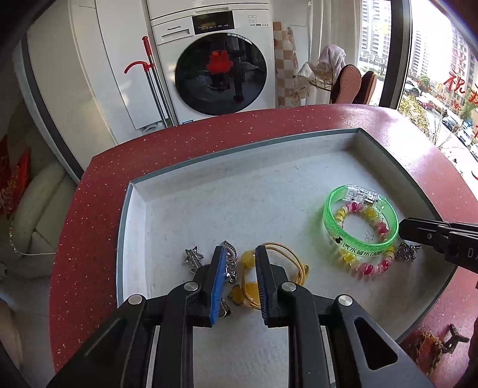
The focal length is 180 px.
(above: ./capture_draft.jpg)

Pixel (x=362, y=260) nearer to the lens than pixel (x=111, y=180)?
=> yes
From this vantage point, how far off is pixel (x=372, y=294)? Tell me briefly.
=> Pixel (x=372, y=294) is at a depth of 11 centimeters.
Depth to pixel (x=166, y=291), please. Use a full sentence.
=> Seen from the camera, pixel (x=166, y=291) lies at a depth of 13 centimeters.
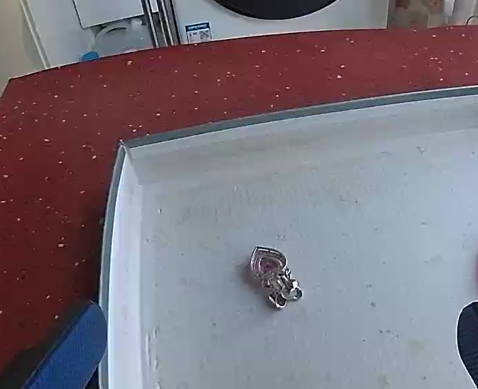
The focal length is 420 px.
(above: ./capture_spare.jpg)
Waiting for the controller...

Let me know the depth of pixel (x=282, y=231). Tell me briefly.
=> The z-distance from the camera to pixel (x=282, y=231) is 22 centimeters.
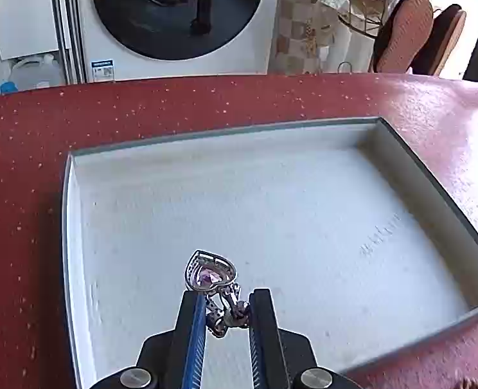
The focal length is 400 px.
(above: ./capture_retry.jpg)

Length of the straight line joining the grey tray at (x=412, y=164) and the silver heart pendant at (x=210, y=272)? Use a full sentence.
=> Going straight from the grey tray at (x=412, y=164) to the silver heart pendant at (x=210, y=272) covers 26 centimeters.
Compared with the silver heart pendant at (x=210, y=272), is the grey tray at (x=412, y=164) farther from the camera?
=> yes
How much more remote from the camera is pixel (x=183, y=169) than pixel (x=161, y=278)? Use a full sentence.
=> The distance from the camera to pixel (x=183, y=169) exceeds that to pixel (x=161, y=278) by 7 centimeters.
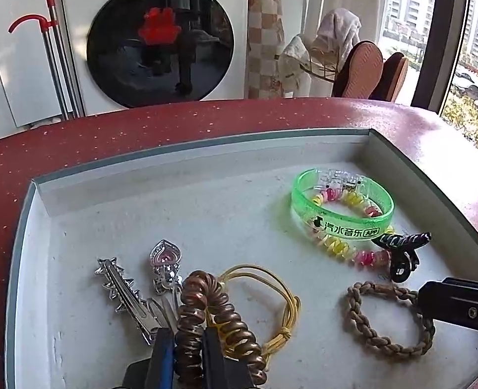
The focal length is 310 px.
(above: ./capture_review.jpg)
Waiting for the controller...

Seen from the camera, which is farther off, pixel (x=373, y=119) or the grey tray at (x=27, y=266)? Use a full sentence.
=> In this photo, of pixel (x=373, y=119) and the grey tray at (x=27, y=266), the more distant one is pixel (x=373, y=119).
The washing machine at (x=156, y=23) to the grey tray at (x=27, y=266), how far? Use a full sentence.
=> The distance from the washing machine at (x=156, y=23) to the grey tray at (x=27, y=266) is 95 centimeters.
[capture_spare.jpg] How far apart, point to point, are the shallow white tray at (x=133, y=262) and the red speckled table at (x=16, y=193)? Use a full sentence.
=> Measured in 3D, the distance from the shallow white tray at (x=133, y=262) to the red speckled table at (x=16, y=193) is 13 centimeters.
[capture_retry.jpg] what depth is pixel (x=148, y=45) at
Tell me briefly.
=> The range from the camera to pixel (x=148, y=45) is 111 centimeters.
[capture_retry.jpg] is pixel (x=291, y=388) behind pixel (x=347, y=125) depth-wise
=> no
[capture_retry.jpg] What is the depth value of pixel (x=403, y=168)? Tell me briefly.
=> Pixel (x=403, y=168) appears at a camera distance of 35 centimeters.
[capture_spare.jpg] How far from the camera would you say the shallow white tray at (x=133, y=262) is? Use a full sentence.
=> The distance between the camera and the shallow white tray at (x=133, y=262) comes out to 22 centimeters.
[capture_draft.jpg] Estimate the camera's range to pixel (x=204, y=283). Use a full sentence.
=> Seen from the camera, pixel (x=204, y=283) lies at a depth of 8 centimeters.
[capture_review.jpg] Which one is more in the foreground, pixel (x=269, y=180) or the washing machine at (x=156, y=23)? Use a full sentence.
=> Between pixel (x=269, y=180) and the washing machine at (x=156, y=23), the one more in the foreground is pixel (x=269, y=180).
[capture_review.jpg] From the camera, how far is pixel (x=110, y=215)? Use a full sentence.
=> The estimated depth of pixel (x=110, y=215) from the camera is 20 centimeters.
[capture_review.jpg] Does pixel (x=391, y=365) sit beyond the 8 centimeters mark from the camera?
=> yes
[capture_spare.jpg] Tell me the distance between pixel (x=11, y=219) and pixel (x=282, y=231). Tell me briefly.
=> Between pixel (x=11, y=219) and pixel (x=282, y=231), the distance is 19 centimeters.
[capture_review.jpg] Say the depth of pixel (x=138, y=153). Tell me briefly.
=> The camera is separated from pixel (x=138, y=153) by 20 centimeters.
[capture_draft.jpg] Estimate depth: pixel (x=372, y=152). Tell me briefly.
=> Along the camera's viewing axis, pixel (x=372, y=152) is 18 centimeters out.
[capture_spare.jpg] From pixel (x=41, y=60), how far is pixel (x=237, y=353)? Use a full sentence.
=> A straight line from pixel (x=41, y=60) to pixel (x=237, y=353) would be 83 centimeters long.
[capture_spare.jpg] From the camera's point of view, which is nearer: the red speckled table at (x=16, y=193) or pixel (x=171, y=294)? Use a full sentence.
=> Out of the red speckled table at (x=16, y=193) and pixel (x=171, y=294), closest to the camera is pixel (x=171, y=294).
